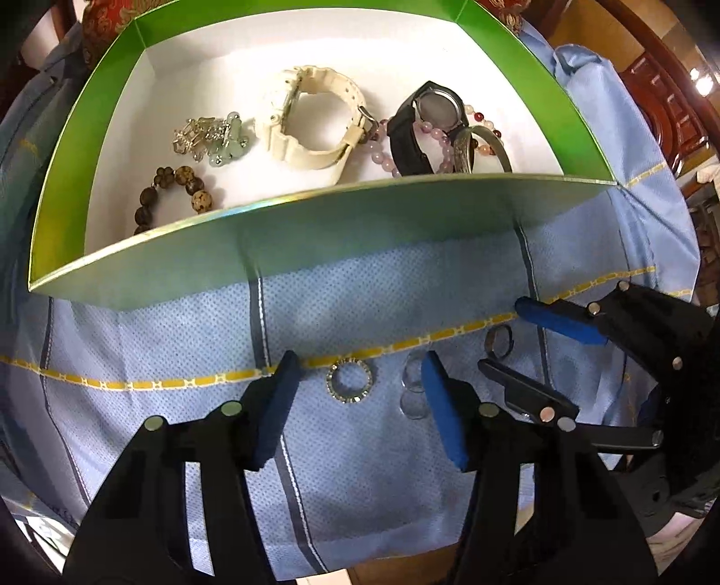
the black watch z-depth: 0.16 meters.
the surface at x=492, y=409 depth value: 0.07 meters.
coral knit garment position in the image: Coral knit garment not found.
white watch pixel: x=311, y=131
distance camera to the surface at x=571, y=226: 0.17 meters.
